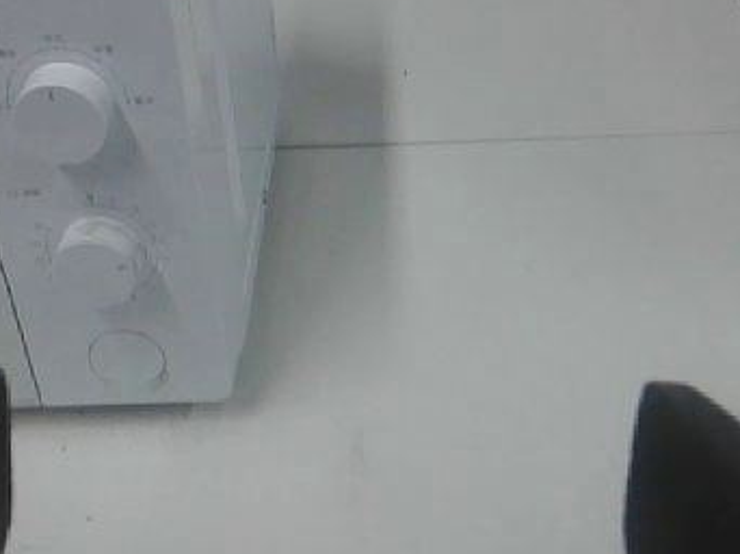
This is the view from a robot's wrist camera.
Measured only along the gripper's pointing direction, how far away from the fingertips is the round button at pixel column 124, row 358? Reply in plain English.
About 332 mm along the axis.
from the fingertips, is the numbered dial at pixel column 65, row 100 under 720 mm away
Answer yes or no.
yes
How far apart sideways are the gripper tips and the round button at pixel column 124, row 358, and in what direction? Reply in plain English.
Looks like 87 mm left.
